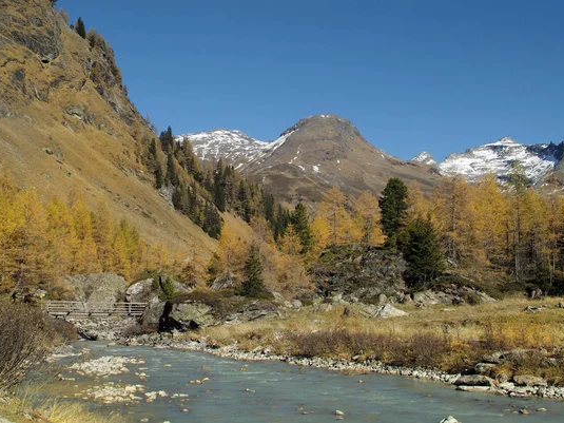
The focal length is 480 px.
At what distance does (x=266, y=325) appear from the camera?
1763 inches

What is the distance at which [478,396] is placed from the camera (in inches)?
762

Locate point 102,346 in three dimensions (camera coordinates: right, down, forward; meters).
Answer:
(-16.30, 12.29, 43.84)

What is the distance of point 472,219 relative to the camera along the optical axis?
69.7 meters

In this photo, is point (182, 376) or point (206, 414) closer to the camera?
point (206, 414)

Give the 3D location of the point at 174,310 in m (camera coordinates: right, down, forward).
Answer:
(-11.92, 11.01, 53.23)

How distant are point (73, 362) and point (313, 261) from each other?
51.6m

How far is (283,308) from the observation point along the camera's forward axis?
56669 millimetres

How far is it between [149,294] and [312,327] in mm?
38301

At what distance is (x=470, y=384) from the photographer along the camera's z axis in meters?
21.4

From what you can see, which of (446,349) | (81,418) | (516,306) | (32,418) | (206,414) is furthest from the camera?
(516,306)

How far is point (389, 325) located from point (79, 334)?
35.6 metres

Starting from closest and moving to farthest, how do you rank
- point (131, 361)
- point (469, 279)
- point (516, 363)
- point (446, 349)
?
point (516, 363)
point (446, 349)
point (131, 361)
point (469, 279)

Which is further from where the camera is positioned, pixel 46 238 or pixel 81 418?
pixel 46 238

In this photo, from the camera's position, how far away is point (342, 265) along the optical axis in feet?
232

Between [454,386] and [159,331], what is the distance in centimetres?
4001

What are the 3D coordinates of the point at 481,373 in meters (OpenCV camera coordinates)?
(9.40, 7.67, 22.26)

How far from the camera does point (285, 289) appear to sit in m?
72.1

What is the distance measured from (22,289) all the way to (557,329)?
51823 mm

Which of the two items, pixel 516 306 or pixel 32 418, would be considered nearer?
pixel 32 418

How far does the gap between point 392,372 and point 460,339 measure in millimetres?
4582

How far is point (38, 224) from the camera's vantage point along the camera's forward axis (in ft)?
195

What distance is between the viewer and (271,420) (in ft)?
53.0
